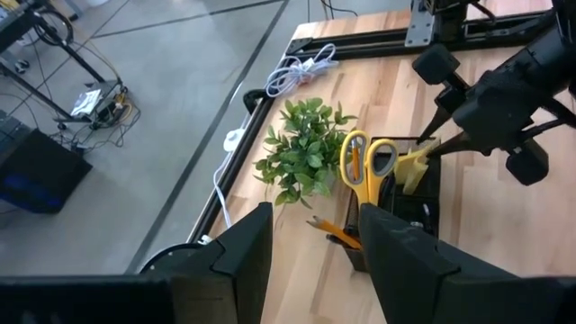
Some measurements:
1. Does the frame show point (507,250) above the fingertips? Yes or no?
no
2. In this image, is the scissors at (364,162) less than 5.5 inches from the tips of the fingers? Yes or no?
no
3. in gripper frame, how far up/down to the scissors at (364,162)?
down 2.6 inches
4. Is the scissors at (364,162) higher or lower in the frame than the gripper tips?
higher
